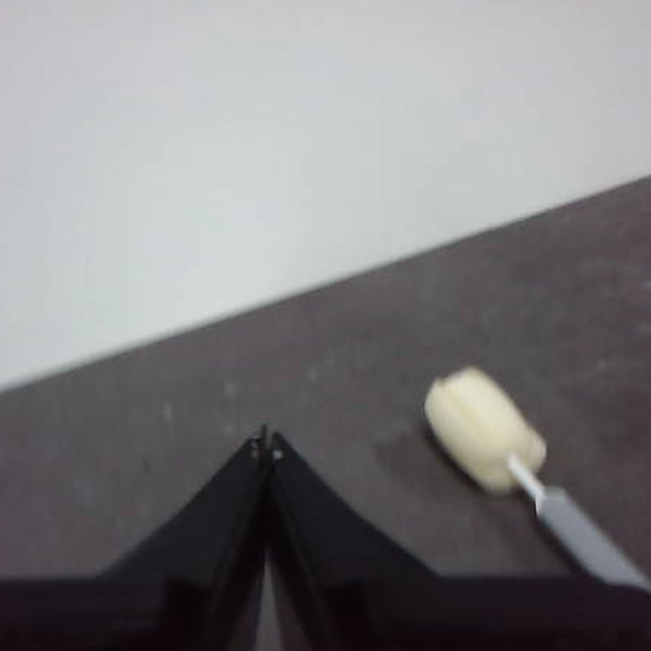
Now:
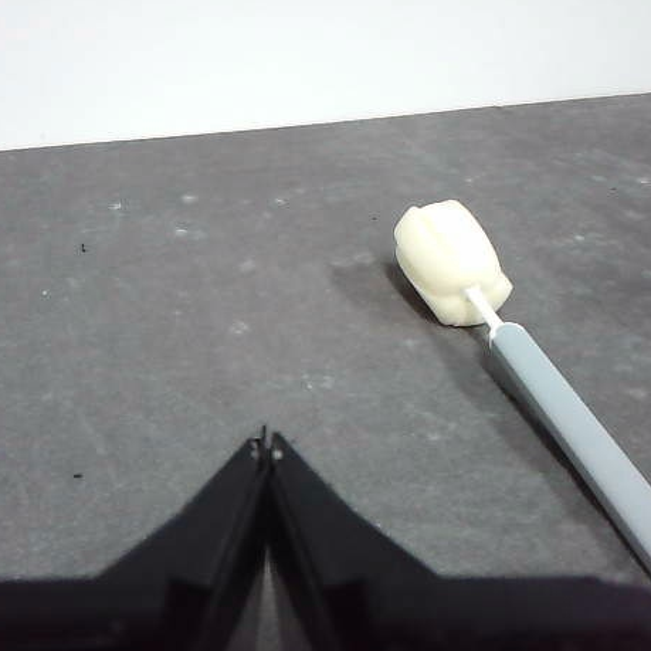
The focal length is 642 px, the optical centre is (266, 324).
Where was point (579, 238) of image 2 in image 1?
[602, 366]
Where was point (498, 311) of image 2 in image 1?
[539, 473]
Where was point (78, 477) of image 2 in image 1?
out of view
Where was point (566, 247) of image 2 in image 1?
[591, 379]
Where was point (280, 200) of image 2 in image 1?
[313, 376]
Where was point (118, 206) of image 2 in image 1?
[169, 412]
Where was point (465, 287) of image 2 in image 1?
[501, 456]
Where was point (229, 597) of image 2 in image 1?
on the gripper
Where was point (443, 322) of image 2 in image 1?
[489, 493]
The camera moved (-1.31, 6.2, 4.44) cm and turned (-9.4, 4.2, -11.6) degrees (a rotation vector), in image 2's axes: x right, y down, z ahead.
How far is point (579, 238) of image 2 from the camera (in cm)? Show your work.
Match in image 1: (602, 366)
Lens distortion: small
Corrected for the turn = (602, 366) rotated by (9.4, -4.2, 11.6) degrees = (539, 321)
Disparity in y = 321 - 238 = 83 px
Pixels from centre = 321 - 324 = -3 px
Depth = (focal length * move down - pixels from centre * move ahead) / disparity = (642 * 6.2 - (-3) * 4.44) / 83 = (3980.4 - (-13.32)) / 83 = 3993.72 / 83 = 48.1 cm
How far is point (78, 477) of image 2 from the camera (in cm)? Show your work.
Match in image 1: out of view, so can't triangulate
Depth ~ 28.8 cm
